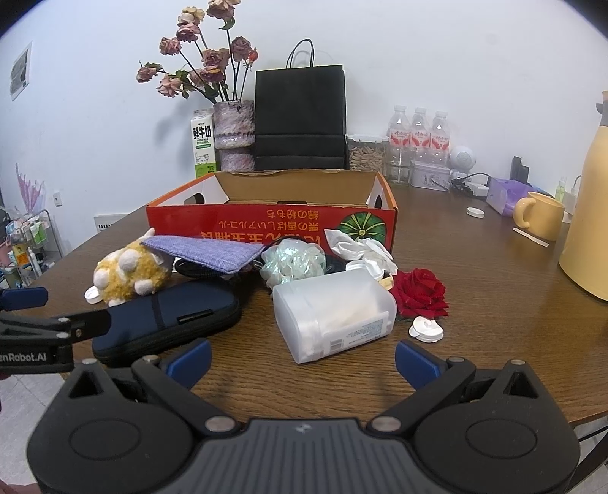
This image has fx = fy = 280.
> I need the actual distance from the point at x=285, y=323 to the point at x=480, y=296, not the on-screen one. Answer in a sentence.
The distance of the point at x=285, y=323 from the point at x=480, y=296 is about 22.3 centimeters.
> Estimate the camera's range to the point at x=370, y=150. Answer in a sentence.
The distance from the camera to the point at x=370, y=150 is 69.9 centimeters.
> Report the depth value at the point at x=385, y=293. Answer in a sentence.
In this image, the depth of the point at x=385, y=293 is roughly 22.0 centimeters.
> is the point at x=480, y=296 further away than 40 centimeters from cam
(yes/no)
no
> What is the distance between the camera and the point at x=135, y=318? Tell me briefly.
The depth at the point at x=135, y=318 is 21.1 centimeters.
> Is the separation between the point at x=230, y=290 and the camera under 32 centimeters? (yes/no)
yes
